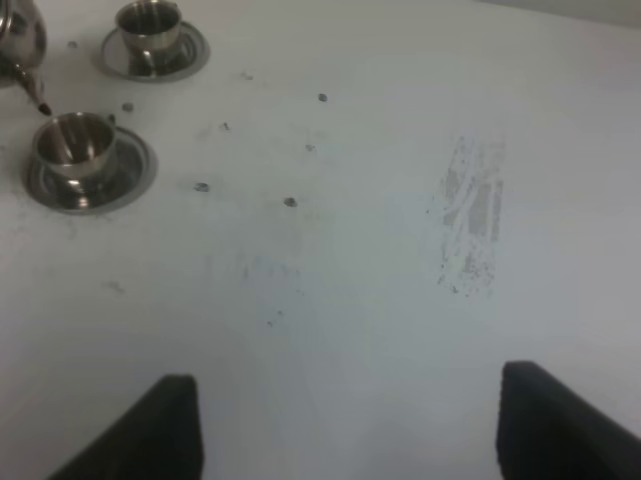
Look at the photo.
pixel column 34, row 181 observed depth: 41.4 centimeters.
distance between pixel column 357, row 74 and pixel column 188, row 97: 14.0 centimeters.
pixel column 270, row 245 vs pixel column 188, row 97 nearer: Pixel column 270, row 245.
